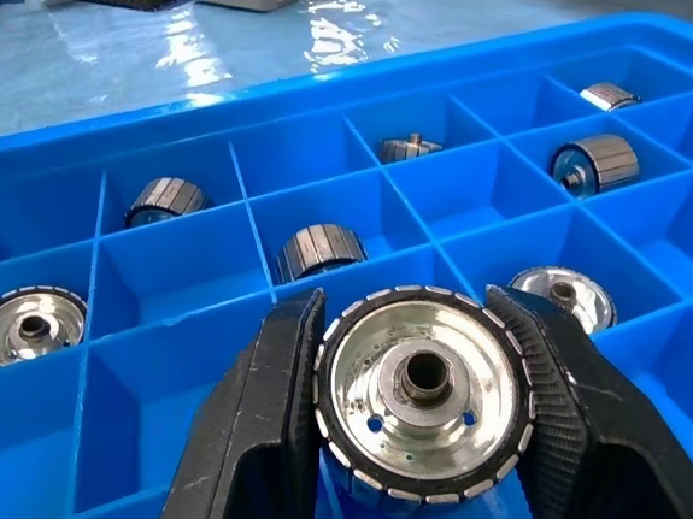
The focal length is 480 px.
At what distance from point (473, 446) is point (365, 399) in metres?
0.019

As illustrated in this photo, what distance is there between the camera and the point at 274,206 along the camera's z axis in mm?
176

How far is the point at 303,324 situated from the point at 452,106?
0.163 metres

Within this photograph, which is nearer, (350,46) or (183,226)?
(183,226)

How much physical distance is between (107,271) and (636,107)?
0.723ft

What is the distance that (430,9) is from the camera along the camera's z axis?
0.437 metres

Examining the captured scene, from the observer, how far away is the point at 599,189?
183mm

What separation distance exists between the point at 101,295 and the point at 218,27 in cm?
35.4

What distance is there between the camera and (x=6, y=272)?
159 mm

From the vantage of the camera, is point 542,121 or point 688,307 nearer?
point 688,307

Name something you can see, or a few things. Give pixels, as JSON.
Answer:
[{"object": "roller", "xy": [422, 390]}]

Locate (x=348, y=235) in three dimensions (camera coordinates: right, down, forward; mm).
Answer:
(0, -8, 166)

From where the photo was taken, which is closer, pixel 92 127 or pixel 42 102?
pixel 92 127

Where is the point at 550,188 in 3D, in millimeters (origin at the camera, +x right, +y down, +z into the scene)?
(75, -26, 175)

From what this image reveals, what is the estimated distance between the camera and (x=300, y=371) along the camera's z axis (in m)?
0.075

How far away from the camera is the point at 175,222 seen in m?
0.167

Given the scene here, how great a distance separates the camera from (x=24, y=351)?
0.147m

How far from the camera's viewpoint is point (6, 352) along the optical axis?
0.479 ft
